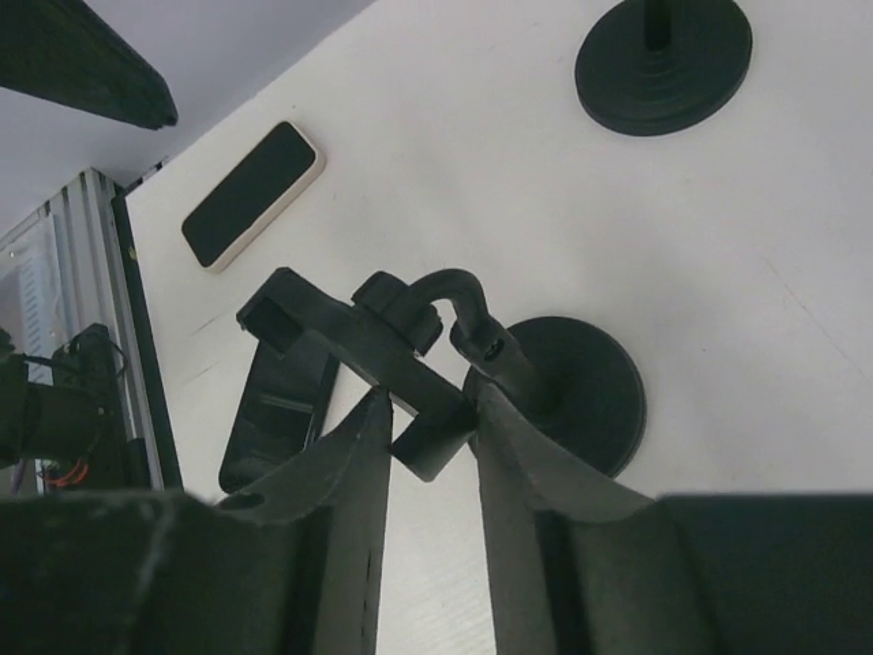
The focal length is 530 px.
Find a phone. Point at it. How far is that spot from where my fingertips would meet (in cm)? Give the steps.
Where the fingertips would meet: at (433, 397), depth ~ 14.9 cm
Phone: at (283, 164), depth ~ 47.2 cm
Ahead = object depth - fingertip depth = 47.2 - 14.9 = 32.3 cm
Right of the fingertips ~ -13.7 cm
Down from the fingertips ~ -16.9 cm
Straight-line distance = sqrt(ahead**2 + right**2 + down**2) = sqrt(32.3**2 + (-13.7)**2 + (-16.9)**2) = 38.9 cm
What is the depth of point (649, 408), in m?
0.312
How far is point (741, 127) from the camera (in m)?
0.336
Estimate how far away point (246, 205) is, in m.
0.477
